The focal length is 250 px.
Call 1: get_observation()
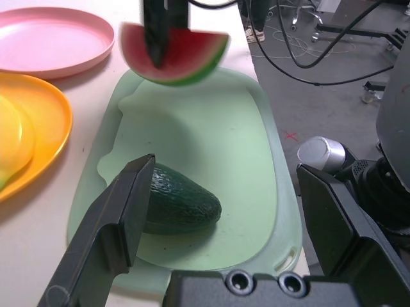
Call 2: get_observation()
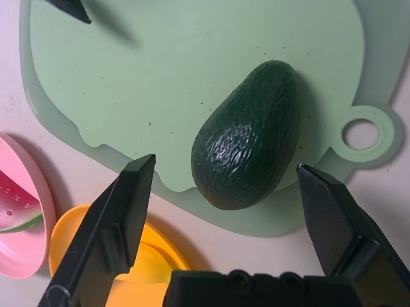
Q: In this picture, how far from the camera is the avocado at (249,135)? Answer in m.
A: 0.124
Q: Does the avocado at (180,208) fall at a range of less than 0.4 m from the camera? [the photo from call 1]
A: Yes.
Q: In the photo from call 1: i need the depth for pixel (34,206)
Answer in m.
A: 0.225
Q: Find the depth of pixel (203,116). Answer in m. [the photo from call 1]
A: 0.327
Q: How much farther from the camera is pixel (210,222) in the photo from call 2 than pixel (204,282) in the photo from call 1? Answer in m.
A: 0.150
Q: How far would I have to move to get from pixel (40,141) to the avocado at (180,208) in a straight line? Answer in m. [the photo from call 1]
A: 0.180
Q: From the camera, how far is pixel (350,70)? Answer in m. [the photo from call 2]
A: 0.146
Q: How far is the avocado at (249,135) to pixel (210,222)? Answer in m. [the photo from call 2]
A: 0.108
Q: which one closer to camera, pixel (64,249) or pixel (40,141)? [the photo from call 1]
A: pixel (64,249)
